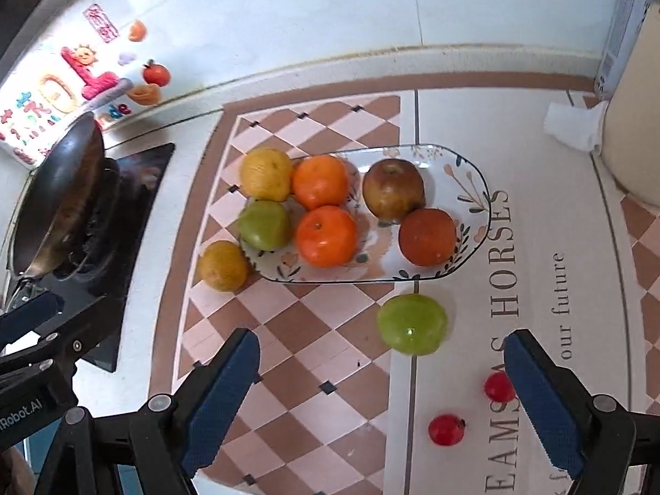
Answer: to be horizontally centred in the photo, the floral plate seen at x=457, y=190 moves left.
In the camera's frame, moving the green fruit seen at x=411, y=321 to where the floral plate seen at x=457, y=190 is takes 5.8 centimetres to the right, 12.2 centimetres up and 8.1 centimetres forward.
The position of the apple seen at x=393, y=190, relative to the green fruit seen at x=411, y=321 in the camera's left/right, up/down and forward/back directions, is 1.4 centimetres to the left, 11.5 centimetres up and 3.9 centimetres forward.
